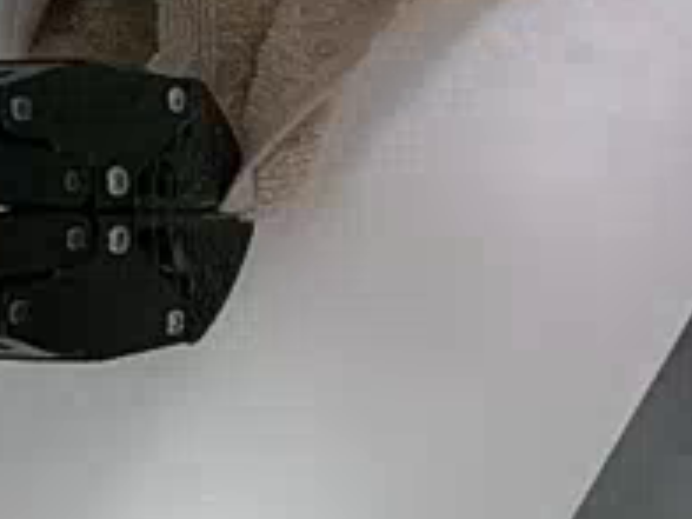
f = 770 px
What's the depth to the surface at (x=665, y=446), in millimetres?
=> Estimated at 1696 millimetres.
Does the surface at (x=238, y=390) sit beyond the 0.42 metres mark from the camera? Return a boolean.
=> false
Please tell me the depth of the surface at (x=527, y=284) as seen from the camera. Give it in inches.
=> Depth: 13.9 inches.
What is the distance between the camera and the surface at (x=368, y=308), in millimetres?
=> That's 317 millimetres.
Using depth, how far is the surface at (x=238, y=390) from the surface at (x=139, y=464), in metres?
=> About 0.039 metres, straight-line.
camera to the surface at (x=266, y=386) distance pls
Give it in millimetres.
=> Close to 302 millimetres.
